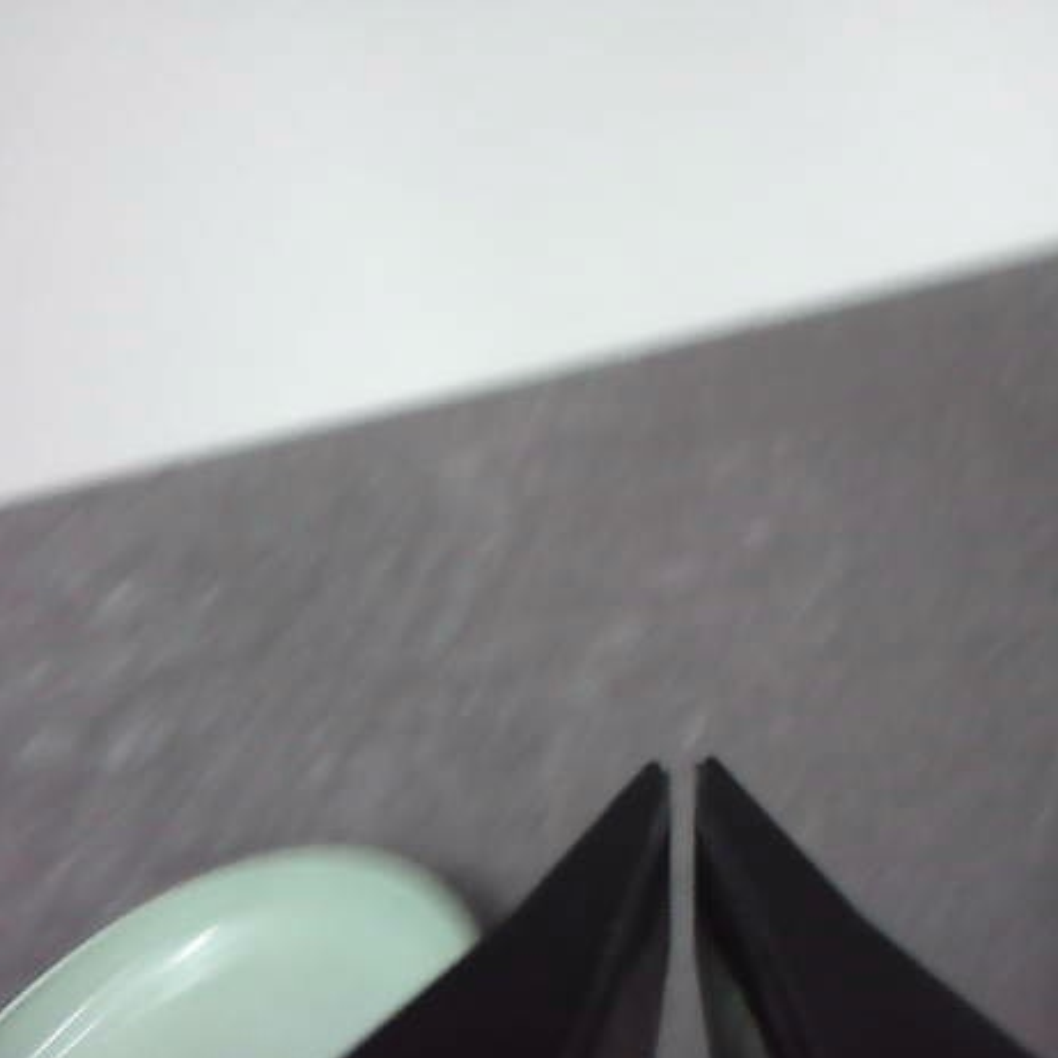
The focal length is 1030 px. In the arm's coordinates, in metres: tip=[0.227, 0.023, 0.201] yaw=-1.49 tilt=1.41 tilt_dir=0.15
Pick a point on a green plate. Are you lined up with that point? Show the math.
Green plate: at (258, 969)
Where the gripper would land if lowered vertically: below the image
Error right in the image ≈ -0.216 m
Error up in the image ≈ 0.147 m
Image right, in the arm's axes = (cos(yaw), sin(yaw)) = (cos(-1.49), sin(-1.49)) = (0.081, -0.997)
Image up, in the arm's axes = (-sin(yaw), cos(yaw)) = (0.997, 0.081)
Move = error right × image right + error up × image up = -0.216 × (0.081, -0.997) + 0.147 × (0.997, 0.081) = (0.129, 0.227) m
New position = tip + move = (0.227, 0.023) + (0.129, 0.227) = (0.356, 0.250) m
Distance to move = √(0.129² + 0.227²) = 0.261 m
Lined up (within 0.02 m)? 0.261 ≥ 0.02, so no
